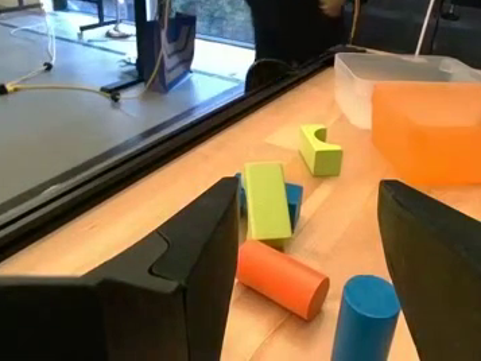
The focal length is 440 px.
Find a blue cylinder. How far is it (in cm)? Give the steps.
Pixel: (369, 309)
Endpoints: (338, 315), (395, 325)
Span in pixels = sqrt((395 - 338)^2 + (325 - 315)^2) = 58 px
Physical span: about 2.8 cm
Distance = focal length * physical span / span in pixels = 440 * 2.8 / 58 = 21.2 cm
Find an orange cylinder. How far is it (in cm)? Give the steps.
Pixel: (289, 282)
Endpoints: (269, 298), (291, 258)
Span in pixels = sqrt((291 - 269)^2 + (298 - 258)^2) = 46 px
Physical span: about 2.9 cm
Distance = focal length * physical span / span in pixels = 440 * 2.9 / 46 = 27.7 cm
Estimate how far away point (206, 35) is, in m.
3.785
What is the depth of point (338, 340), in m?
0.232
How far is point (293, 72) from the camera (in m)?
0.686
